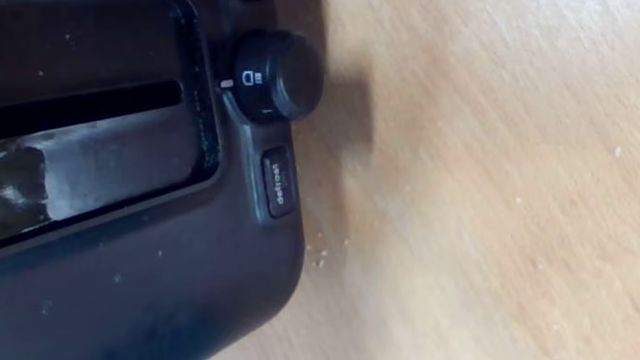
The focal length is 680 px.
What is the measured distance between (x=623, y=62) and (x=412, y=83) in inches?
3.50

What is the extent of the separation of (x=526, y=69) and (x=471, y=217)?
0.07 m

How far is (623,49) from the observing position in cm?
25.2

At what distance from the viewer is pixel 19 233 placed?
200 millimetres

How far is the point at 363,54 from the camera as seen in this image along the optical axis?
31.8cm

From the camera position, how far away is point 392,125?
1.040ft

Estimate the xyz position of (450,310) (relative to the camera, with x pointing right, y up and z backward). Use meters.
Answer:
(0.063, -0.062, -0.320)

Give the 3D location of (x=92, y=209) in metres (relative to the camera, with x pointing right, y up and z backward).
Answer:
(-0.073, -0.010, -0.221)

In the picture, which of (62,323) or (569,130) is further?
(569,130)

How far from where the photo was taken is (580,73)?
10.34 inches

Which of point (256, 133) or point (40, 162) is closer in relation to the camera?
point (40, 162)

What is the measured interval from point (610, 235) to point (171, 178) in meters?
0.17

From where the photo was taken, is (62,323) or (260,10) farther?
(260,10)

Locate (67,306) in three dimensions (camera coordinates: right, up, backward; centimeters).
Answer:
(-7.8, -3.9, -21.1)

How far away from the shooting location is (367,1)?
310 mm

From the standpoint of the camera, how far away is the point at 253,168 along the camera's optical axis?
0.929ft

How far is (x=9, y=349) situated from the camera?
0.20m

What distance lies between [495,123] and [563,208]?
0.04 m

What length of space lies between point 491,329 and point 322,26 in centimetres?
16.3

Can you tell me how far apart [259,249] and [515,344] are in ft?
0.41

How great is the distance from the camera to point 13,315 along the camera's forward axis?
0.644 feet
